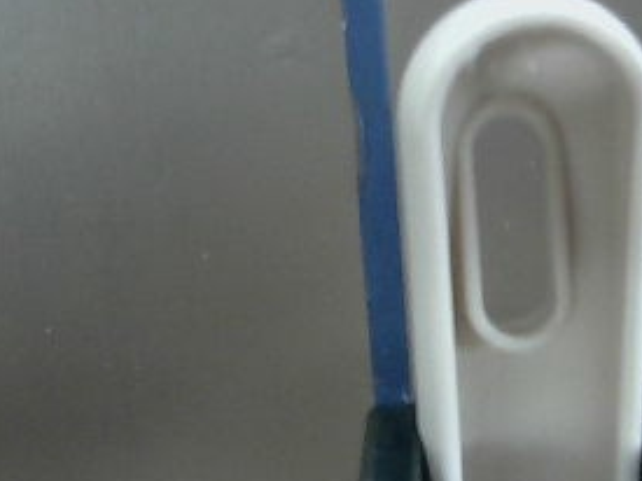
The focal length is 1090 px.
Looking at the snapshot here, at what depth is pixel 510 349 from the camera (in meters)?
0.148

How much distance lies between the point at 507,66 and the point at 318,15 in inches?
5.48

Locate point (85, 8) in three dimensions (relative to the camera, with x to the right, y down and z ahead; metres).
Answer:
(-0.056, -0.056, 0.267)

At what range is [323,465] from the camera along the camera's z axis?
0.967 feet

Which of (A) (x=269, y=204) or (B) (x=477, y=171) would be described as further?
(A) (x=269, y=204)

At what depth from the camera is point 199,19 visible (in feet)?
0.873

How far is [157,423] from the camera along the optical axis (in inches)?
11.59

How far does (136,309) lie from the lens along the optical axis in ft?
0.939

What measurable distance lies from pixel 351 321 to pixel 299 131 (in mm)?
51

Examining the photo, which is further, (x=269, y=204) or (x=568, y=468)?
(x=269, y=204)

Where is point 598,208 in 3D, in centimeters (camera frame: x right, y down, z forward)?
(3.5, -0.4, 13.5)

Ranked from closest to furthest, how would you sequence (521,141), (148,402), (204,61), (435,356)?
(435,356), (521,141), (204,61), (148,402)

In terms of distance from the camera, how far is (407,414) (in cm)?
15.6

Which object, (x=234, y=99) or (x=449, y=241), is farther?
(x=234, y=99)

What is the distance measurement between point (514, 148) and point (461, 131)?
0.117 meters

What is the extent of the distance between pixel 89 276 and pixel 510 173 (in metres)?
0.110

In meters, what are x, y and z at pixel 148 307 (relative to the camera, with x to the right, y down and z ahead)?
(-0.043, 0.017, 0.286)

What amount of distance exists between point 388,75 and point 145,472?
0.123m

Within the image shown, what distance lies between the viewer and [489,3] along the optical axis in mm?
126

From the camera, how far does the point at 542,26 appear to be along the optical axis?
4.94 inches

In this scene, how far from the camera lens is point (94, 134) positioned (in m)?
0.275

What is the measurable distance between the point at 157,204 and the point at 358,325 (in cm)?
5.9

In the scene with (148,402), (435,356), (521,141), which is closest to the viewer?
(435,356)
